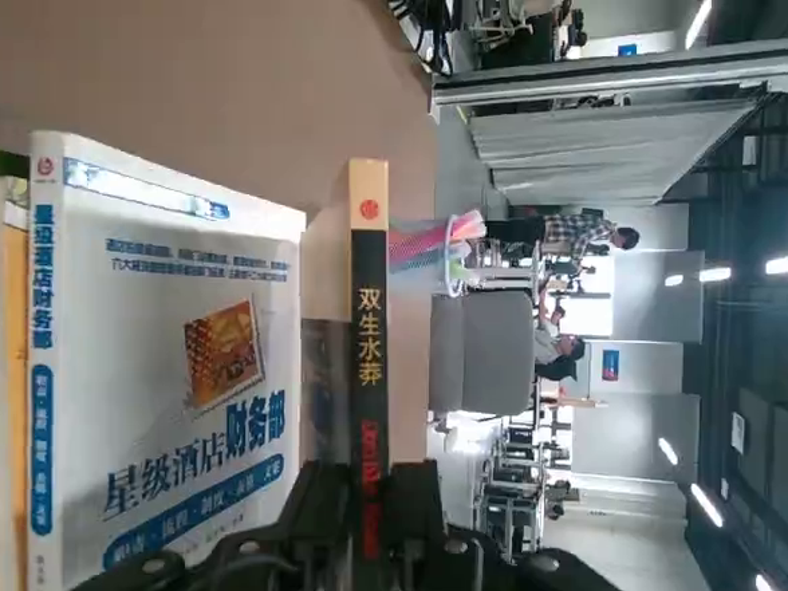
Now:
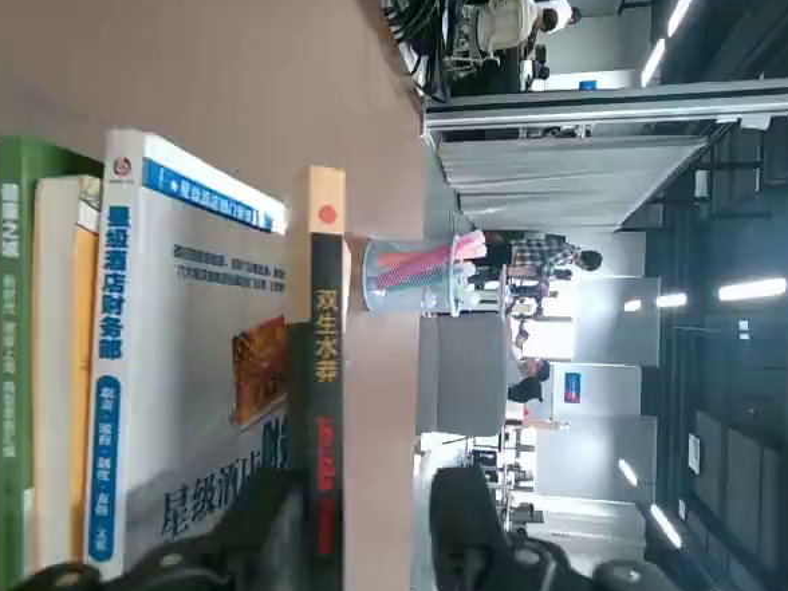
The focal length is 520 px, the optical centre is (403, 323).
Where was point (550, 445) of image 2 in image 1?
[586, 423]
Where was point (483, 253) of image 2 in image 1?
[483, 232]
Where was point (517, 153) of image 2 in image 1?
[552, 125]
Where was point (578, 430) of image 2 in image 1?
[616, 409]
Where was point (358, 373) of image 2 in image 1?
hidden
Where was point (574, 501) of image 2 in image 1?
[612, 480]
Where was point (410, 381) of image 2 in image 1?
[421, 361]
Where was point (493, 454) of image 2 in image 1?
[529, 432]
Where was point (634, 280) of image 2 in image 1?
[676, 254]
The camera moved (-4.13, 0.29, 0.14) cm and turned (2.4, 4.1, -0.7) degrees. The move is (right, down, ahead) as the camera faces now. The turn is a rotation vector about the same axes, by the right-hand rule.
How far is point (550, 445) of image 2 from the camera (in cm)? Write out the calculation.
Match in image 1: (586, 423)
Lens distortion: small
Without the rotation = (586, 423) rotated by (-2.4, -4.1, 0.7) degrees = (545, 445)
Disparity in x = 545 - 550 = -5 px, too small to triangulate
Depth by eye: about 625.7 cm
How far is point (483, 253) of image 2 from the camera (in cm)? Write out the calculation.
Match in image 1: (483, 232)
Lens distortion: small
Without the rotation = (483, 232) rotated by (-2.4, -4.1, 0.7) degrees = (446, 256)
Disparity in x = 446 - 483 = -37 px
Pixels from centre = 446 - 403 = 43 px
Depth = (focal length * move right - pixels from centre * move ahead) / disparity = (520 * (-4.13) - 43 * 0.14) / (-37) = (-2147.6 - 6.02) / (-37) = -2153.62 / (-37) = 58.2 cm
